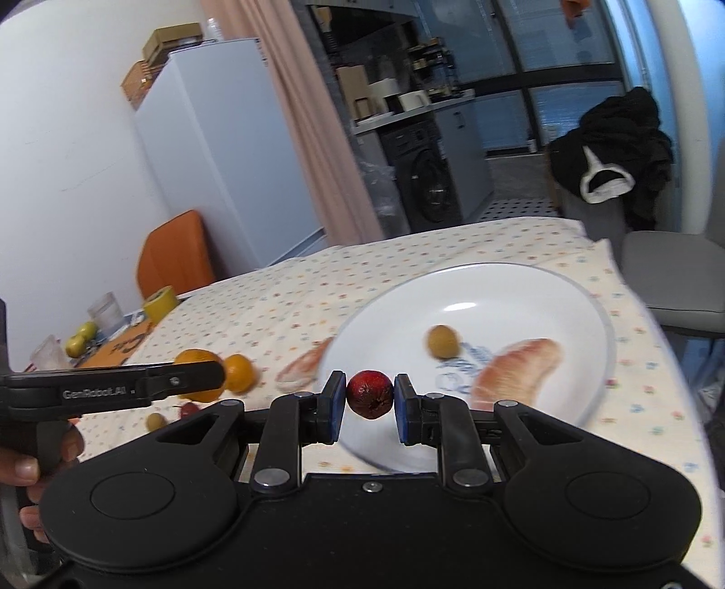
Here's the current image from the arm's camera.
Q1. I'm wondering whether the small brown-yellow fruit at x=444, y=346 is less wide than 1.1 centimetres. True or false?
A1. false

Q2. Now determine: the small red fruit at x=368, y=389 or the white plate, which is farther from the camera? Reply in plain English.
A2. Of the small red fruit at x=368, y=389 and the white plate, the one sitting further away is the white plate.

